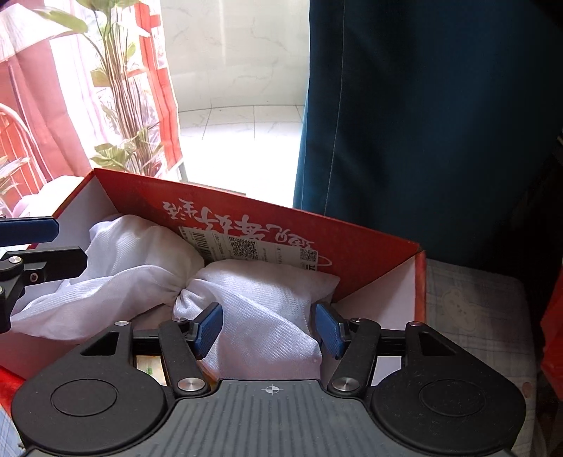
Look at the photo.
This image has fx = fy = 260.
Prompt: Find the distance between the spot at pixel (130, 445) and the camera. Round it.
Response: 3 centimeters

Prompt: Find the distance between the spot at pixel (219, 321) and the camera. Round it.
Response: 12 centimeters

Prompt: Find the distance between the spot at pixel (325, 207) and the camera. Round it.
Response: 33 centimeters

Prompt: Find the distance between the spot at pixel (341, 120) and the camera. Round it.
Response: 23 centimeters

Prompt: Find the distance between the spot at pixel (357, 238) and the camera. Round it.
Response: 18 centimeters

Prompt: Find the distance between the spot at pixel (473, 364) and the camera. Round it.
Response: 5 centimeters

